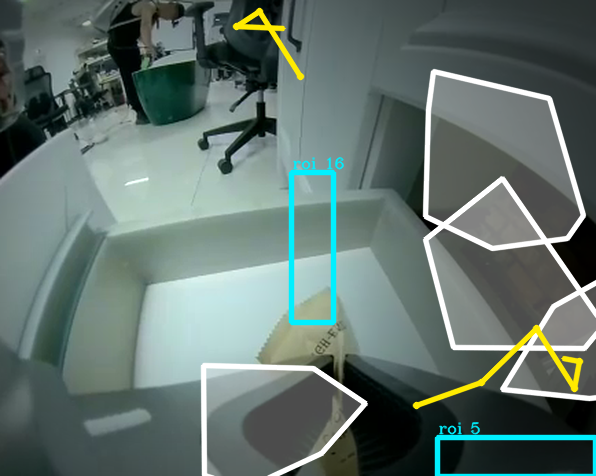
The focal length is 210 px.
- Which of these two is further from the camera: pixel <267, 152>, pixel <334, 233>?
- Pixel <267, 152>
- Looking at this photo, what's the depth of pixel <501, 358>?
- 6.1 cm
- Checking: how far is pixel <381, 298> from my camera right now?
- 13.8 cm
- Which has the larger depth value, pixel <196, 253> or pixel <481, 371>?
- Pixel <196, 253>
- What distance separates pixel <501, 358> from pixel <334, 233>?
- 13.2 cm
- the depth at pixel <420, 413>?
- 4.0 cm
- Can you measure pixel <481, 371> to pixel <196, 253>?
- 19.2 cm
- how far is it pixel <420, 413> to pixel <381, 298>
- 10.3 cm
